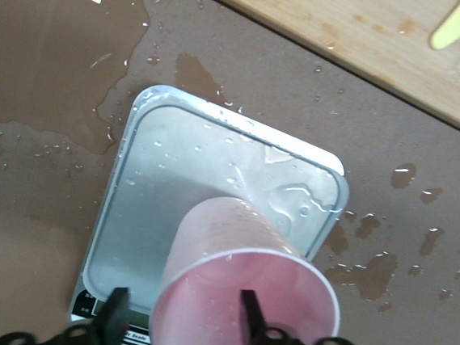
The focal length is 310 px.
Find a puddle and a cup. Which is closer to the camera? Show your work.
Puddle: pixel (371, 278), depth ~ 26.6 cm
Cup: pixel (229, 250), depth ~ 11.3 cm
Comparison: 11.3 < 26.6
Closer: cup
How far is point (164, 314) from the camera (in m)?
0.14
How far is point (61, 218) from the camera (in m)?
0.24
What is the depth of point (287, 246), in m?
0.13
